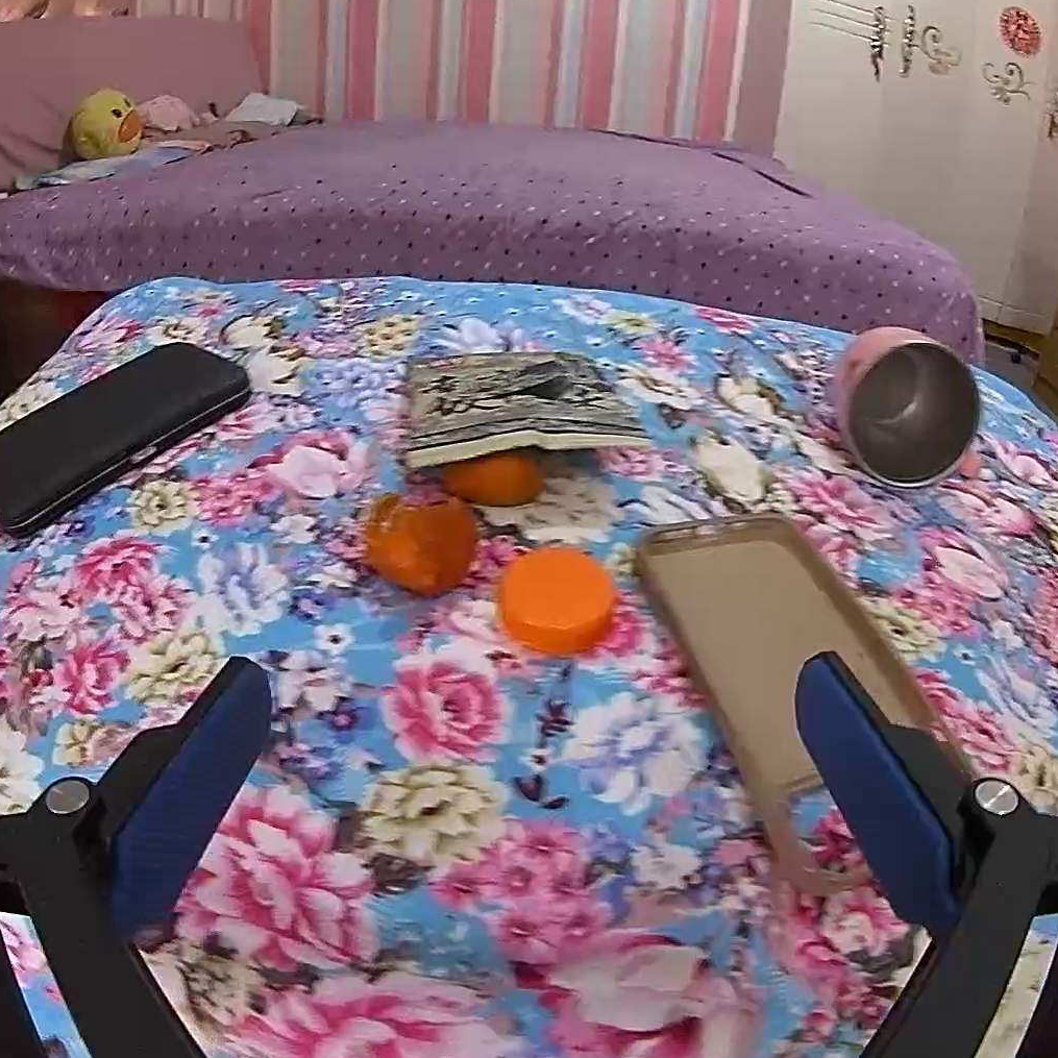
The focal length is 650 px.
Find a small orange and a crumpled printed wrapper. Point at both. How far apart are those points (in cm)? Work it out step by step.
Small orange: at (493, 475), depth ≈ 25.5 cm
Crumpled printed wrapper: at (519, 417), depth ≈ 25.5 cm
Offset across the image ≈ 2.5 cm
Depth offset = 25.5 - 25.5 = 0.0 cm
Straight-line distance = √(offset across the image² + depth offset²) = √(2.5² + 0.0²) = 2.5 cm
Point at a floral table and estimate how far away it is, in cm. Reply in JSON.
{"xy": [426, 862], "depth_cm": 14.1}
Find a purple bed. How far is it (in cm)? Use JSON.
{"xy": [447, 216], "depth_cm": 90.3}
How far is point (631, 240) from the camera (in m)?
0.90
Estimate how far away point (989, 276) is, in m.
2.09
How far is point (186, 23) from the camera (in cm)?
176.1
